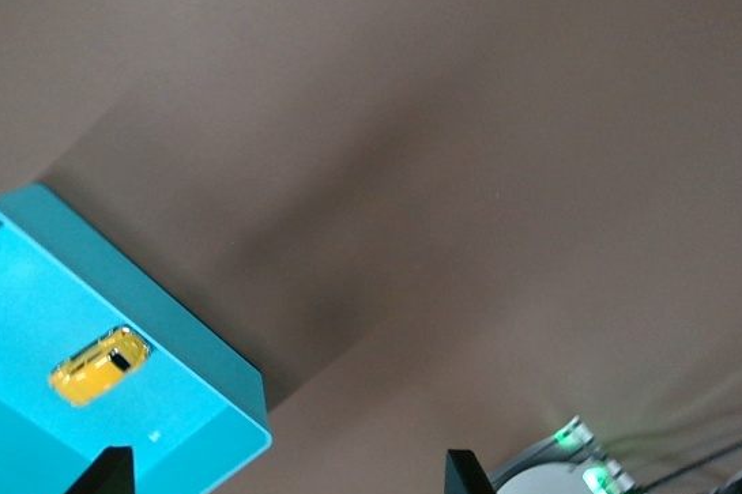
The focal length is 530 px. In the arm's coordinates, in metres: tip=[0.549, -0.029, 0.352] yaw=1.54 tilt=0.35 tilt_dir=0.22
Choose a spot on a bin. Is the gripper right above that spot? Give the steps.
Bin: at (200, 342)
Spot straight below the gripper: (277, 167)
Offset right in the picture ≈ -0.083 m
Offset up in the picture ≈ -0.157 m
Picture right, in the arm's axes = (cos(yaw), sin(yaw)) = (cos(1.54), sin(1.54)) = (0.031, 1.000)
Picture up, in the arm's axes = (-sin(yaw), cos(yaw)) = (-1.000, 0.031)
Move = offset right × picture right + offset up × picture up = -0.083 × (0.031, 1.000) + (-0.157) × (-1.000, 0.031) = (0.154, -0.088) m
Target = tip + move = (0.549, -0.029) + (0.154, -0.088) = (0.703, -0.117) m
Length of the move = √(0.154² + (-0.088)²) = 0.177 m
Lined up (within 0.02 m)? 0.177 ≥ 0.02, so no
